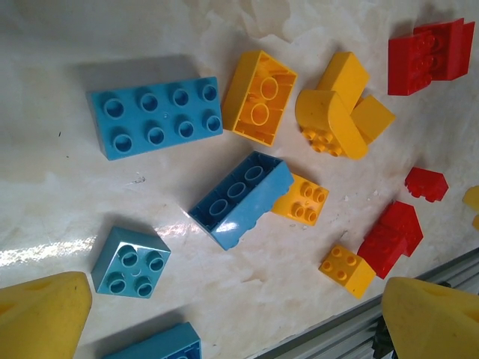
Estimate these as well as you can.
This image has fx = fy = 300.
grip width for the small blue brick at (132, 259)	3.6 centimetres
real length of the larger blue lego at (230, 209)	6.2 centimetres
the small blue brick at (132, 259) depth from viewpoint	15.8 centimetres
